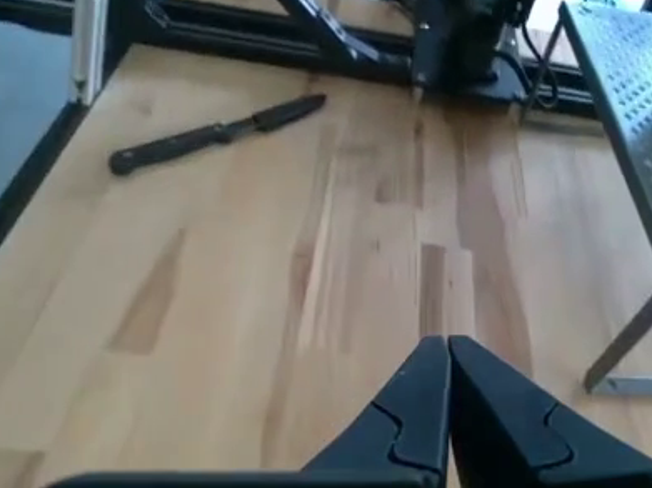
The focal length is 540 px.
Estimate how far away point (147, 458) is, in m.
0.325
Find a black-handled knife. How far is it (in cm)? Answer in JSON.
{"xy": [164, 150], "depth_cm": 47.0}
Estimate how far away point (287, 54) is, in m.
0.578
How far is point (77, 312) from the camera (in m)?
0.375
